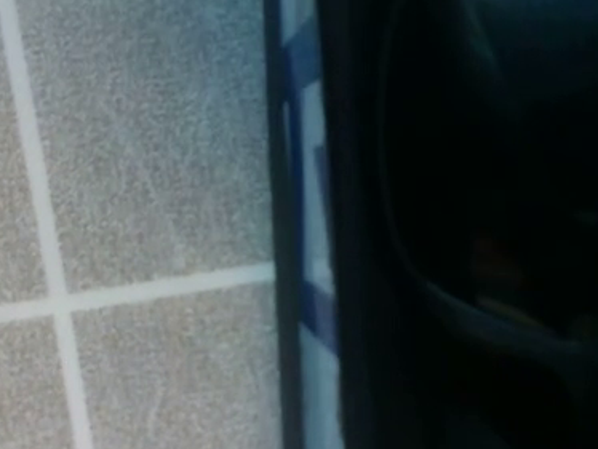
How far does pixel [26, 214] lie from the point of view of this shot? Use millimetres.
In camera coordinates, pixel [26, 214] has a depth of 152 mm.

Guess how far pixel [23, 448] is from the lens. Use millimetres.
The z-distance from the camera to pixel [23, 448] is 153 mm.

Depth of pixel [218, 226] from the viewer? Use millimetres.
The image puts pixel [218, 226] at a depth of 154 mm.

How far back from the lens is pixel [207, 361]? Use millimetres.
Seen from the camera, pixel [207, 361] lies at a depth of 155 mm.

What is the depth value of pixel [35, 374]? Use millimetres.
Pixel [35, 374] is at a depth of 153 mm.

For this image, determine the depth of pixel [56, 87]. Use millimetres.
The depth of pixel [56, 87] is 152 mm.

